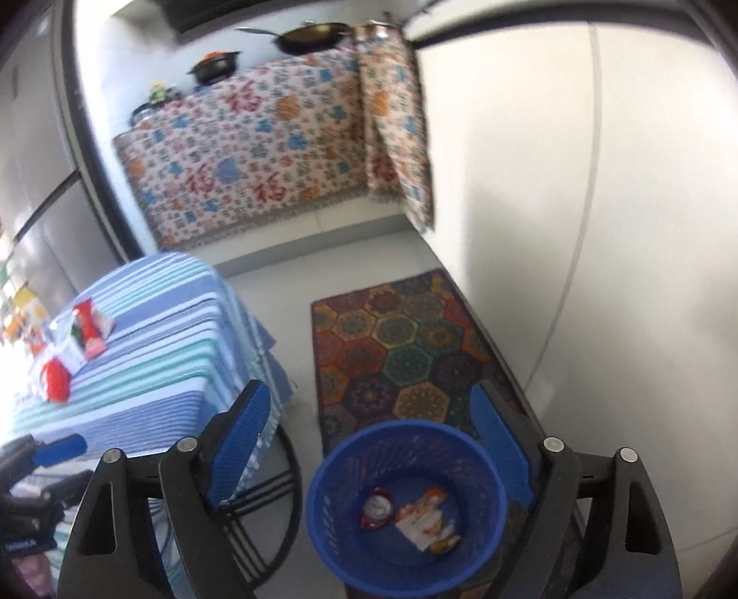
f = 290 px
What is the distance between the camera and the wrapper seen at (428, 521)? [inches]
It's about 16.9 in away.
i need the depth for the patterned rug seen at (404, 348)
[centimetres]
Estimated at 81.6 cm.
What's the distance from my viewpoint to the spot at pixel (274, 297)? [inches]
Roughly 42.4 in.
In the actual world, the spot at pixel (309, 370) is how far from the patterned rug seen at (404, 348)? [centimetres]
They're about 27.4 cm apart.
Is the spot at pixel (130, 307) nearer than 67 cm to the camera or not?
yes
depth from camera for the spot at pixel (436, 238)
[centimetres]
Depth: 92.4 cm.
